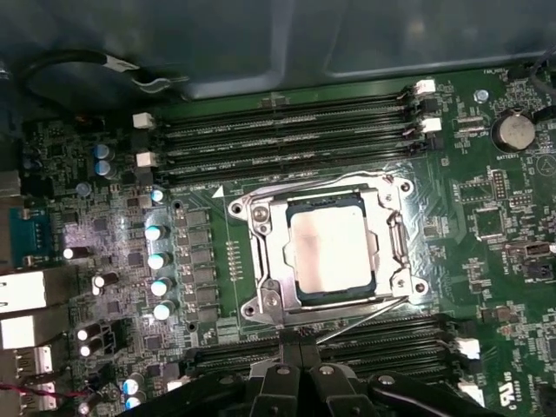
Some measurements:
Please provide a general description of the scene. A green computer motherboard lies beneath the camera, with a processor seated in a metal-framed socket near the centre. Long dark memory slots run above and below the processor, while capacitors and metal connectors occupy the left side. A round coin battery is at the upper right, and a dark gripper extends into view from the bottom edge.
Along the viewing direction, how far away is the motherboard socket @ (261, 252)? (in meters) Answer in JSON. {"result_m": 0.184}
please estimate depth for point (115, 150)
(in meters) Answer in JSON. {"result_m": 0.189}
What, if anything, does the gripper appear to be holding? The gripper does not appear to be holding any object.
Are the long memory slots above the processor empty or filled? They appear empty.
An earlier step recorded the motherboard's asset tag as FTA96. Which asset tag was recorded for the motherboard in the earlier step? Asset tag FTA96
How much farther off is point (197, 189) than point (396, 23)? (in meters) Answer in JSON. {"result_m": 0.044}
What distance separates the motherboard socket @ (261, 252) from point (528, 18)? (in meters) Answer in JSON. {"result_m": 0.166}
